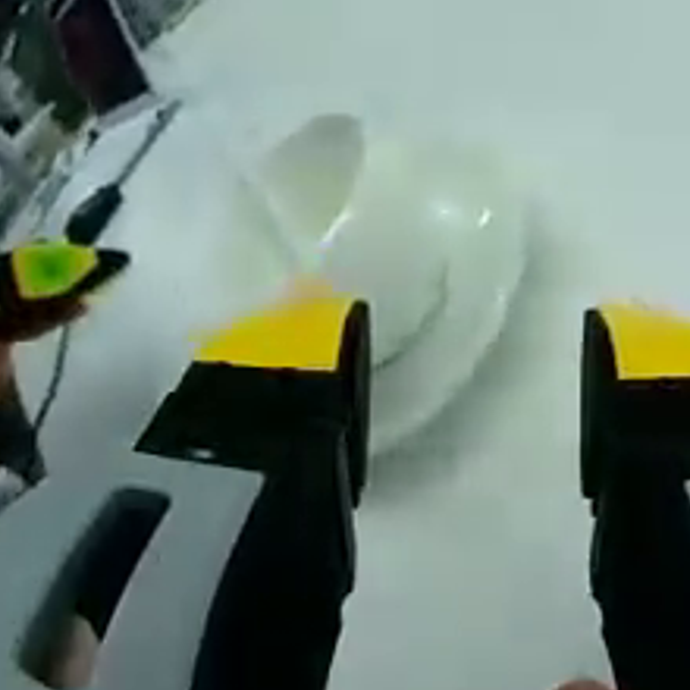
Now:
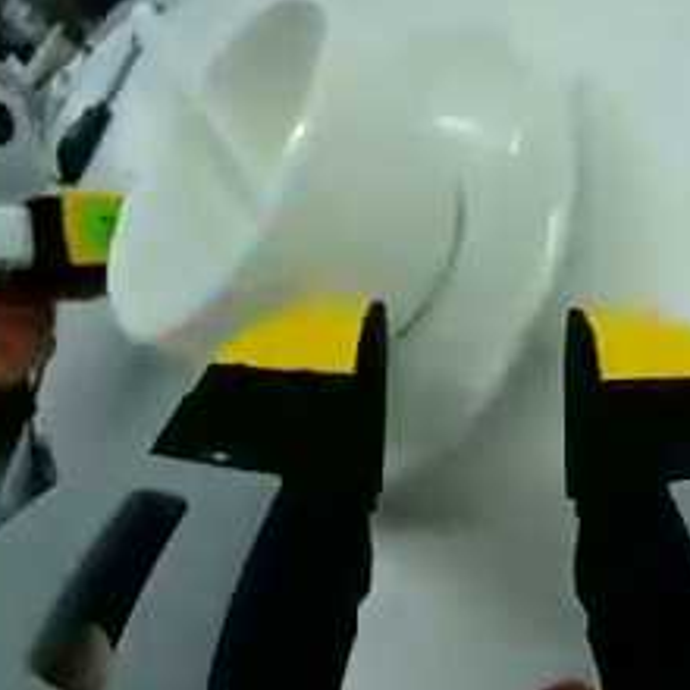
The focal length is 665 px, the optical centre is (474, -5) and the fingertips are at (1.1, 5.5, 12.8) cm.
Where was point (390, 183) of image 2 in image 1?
[385, 253]
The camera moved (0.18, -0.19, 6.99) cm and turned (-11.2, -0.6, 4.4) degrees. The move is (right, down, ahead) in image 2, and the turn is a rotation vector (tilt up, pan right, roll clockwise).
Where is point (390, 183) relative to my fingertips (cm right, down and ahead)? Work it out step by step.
In image 1: (385, 253)
Lens distortion: too large to triangulate
Depth by eye ≈ 13.8 cm
Right of the camera = (x − centre x) × depth ÷ focal length = (390 − 474) × 13.8 ÷ 665 = -1.7 cm
Down from the camera = (y − centre y) × depth ÷ focal length = (183 − (-5)) × 13.8 ÷ 665 = 3.9 cm
From the fingertips = (right, down, depth) − fingertips = (-1.7, 3.9, 13.8) − (1.1, 5.5, 12.8) = (-2.8, -1.6, 1.0) cm
Between the fingers? maybe
